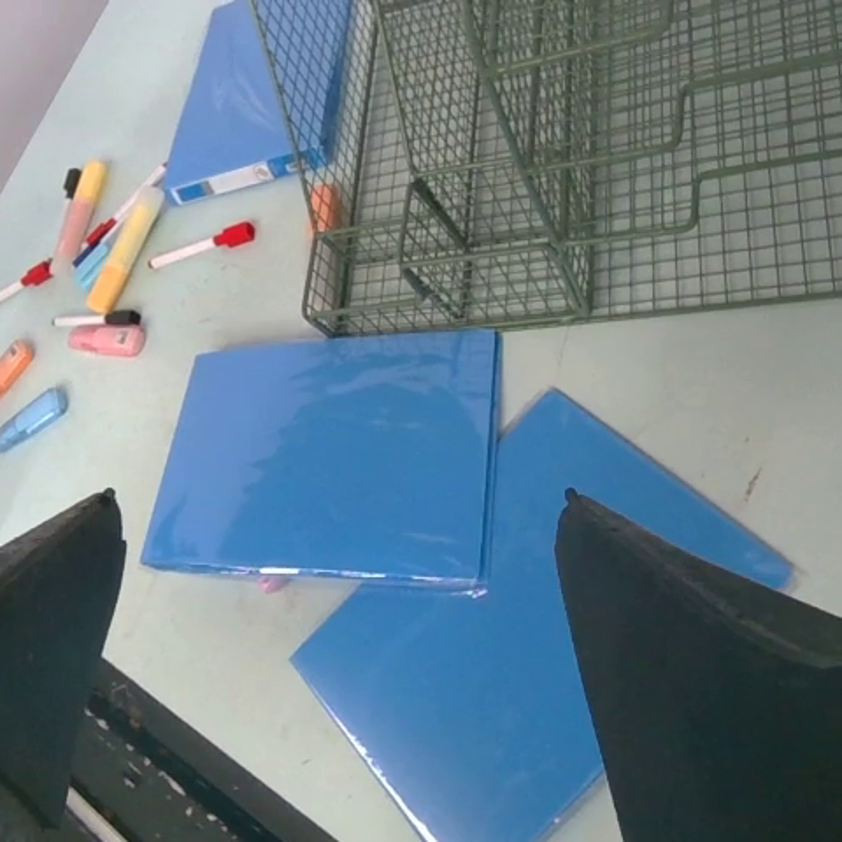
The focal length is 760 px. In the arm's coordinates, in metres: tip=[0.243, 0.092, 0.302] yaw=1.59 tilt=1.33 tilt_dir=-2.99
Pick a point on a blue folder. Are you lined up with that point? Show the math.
Blue folder: pixel (332, 448)
Spot straight below the gripper: (608, 650)
Offset right in the image: about -0.149 m
Offset up in the image: about 0.129 m
Image right, in the arm's axes = (cos(yaw), sin(yaw)) = (cos(1.59), sin(1.59)) = (-0.019, 1.000)
Image up, in the arm's axes = (-sin(yaw), cos(yaw)) = (-1.000, -0.019)
Move = offset right * image right + offset up * image up = -0.149 * (-0.019, 1.000) + 0.129 * (-1.000, -0.019) = (-0.126, -0.151) m
New position = tip + move = (0.243, 0.092) + (-0.126, -0.151) = (0.117, -0.059) m
Distance to move = sqrt((-0.126)^2 + (-0.151)^2) = 0.197 m
Lined up (within 0.02 m)? 0.197 >= 0.02, so no
